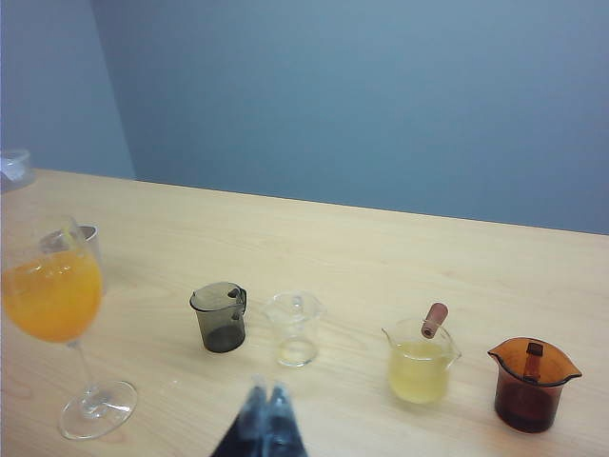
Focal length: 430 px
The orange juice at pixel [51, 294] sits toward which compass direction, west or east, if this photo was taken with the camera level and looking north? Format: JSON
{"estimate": "west"}
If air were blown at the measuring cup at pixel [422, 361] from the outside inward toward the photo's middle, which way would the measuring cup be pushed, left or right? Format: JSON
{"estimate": "left"}
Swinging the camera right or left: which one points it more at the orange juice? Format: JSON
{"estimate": "left"}
